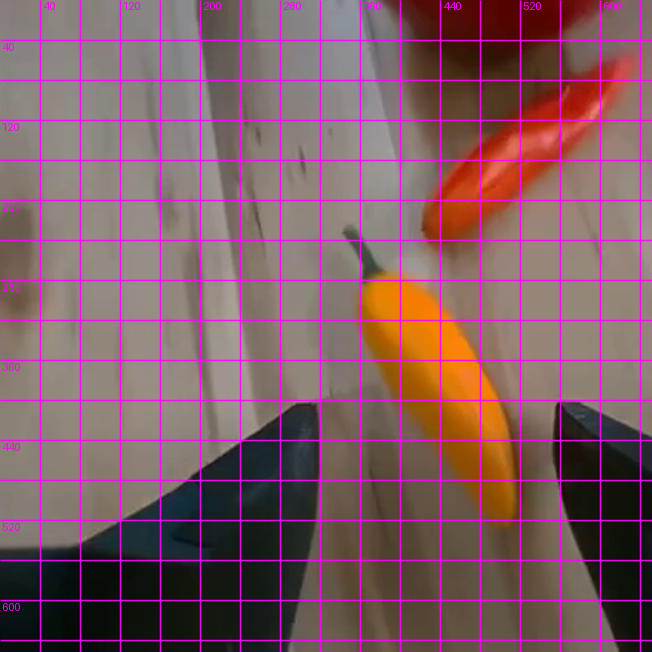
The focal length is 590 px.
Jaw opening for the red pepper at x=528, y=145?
I'd estimate 1.3cm.
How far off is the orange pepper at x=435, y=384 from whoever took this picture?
Estimated at 11.2cm.
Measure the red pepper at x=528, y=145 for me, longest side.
My estimate is 5.9cm.
